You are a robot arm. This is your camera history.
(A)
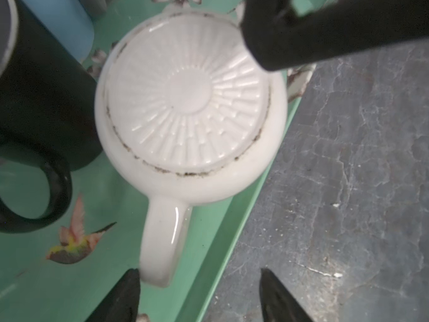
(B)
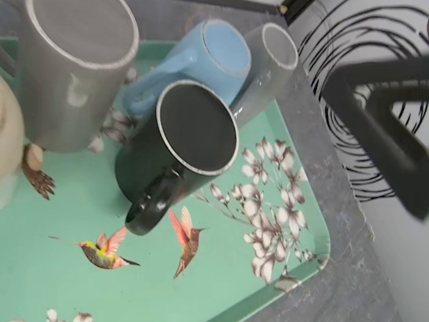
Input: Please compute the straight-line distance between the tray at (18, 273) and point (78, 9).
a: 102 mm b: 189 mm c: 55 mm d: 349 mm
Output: b
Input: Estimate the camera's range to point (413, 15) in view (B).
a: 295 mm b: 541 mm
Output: b
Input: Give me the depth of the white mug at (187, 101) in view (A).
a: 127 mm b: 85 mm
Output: b
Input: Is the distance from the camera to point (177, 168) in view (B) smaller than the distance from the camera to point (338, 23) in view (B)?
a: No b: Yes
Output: b
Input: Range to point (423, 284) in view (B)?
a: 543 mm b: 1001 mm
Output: a
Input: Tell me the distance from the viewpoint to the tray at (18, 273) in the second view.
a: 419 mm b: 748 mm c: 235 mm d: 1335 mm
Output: c
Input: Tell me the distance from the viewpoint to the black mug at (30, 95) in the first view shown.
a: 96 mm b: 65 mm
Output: a
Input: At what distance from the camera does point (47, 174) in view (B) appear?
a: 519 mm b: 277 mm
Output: b
